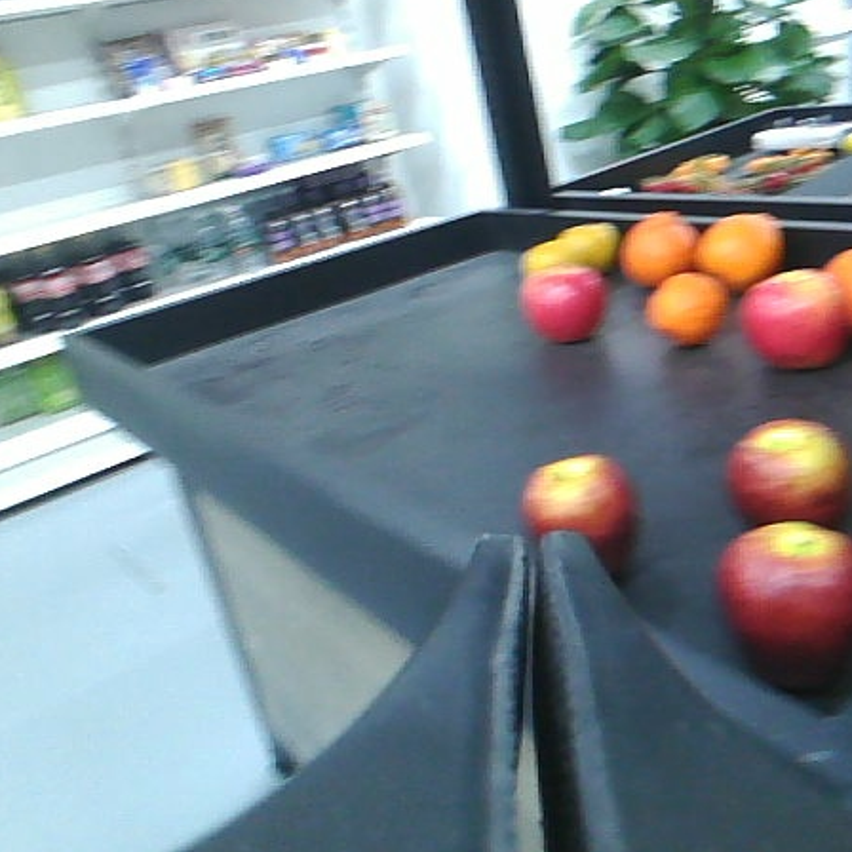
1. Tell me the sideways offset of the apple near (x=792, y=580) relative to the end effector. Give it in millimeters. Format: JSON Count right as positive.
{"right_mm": 137}
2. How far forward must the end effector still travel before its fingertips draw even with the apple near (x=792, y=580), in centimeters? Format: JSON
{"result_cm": 30.3}
